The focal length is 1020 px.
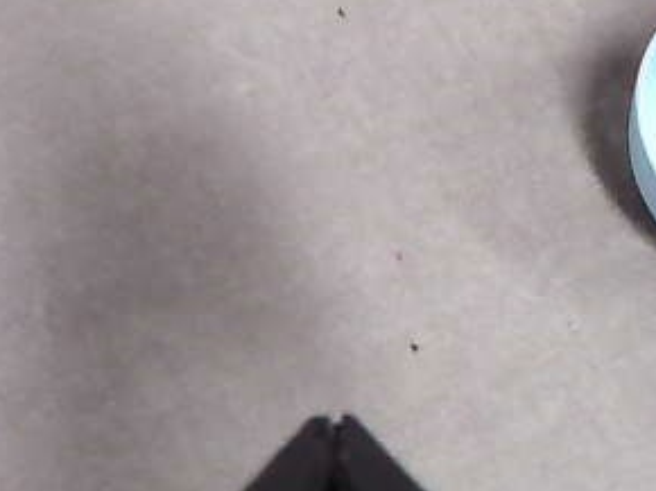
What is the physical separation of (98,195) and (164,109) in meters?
0.044

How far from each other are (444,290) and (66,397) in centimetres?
14.3

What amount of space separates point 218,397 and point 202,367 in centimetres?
1.2

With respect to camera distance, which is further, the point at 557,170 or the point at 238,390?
the point at 557,170

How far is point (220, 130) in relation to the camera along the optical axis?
406 mm

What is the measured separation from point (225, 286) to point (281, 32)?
112mm

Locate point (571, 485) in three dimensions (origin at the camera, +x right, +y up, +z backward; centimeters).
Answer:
(8.6, -8.5, -36.3)

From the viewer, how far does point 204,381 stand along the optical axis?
1.217 feet

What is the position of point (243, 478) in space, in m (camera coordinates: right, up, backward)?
(-0.030, -0.082, -0.359)

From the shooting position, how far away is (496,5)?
43.1cm

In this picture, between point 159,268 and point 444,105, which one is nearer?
point 159,268

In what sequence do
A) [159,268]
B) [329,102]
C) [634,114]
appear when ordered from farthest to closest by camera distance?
[329,102] → [159,268] → [634,114]

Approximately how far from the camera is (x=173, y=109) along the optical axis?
408mm

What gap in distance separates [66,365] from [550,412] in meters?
0.176

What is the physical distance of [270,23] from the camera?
42.4 cm

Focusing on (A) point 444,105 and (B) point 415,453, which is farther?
(A) point 444,105

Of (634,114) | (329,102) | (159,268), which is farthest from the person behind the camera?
(329,102)

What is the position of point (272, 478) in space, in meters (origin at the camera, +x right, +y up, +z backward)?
(-0.006, -0.025, -0.111)

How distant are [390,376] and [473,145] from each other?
10.1 cm

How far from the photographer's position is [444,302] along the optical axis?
385mm

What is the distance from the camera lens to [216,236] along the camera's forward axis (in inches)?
15.37

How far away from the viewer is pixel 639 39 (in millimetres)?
429

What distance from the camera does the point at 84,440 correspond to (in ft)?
1.188
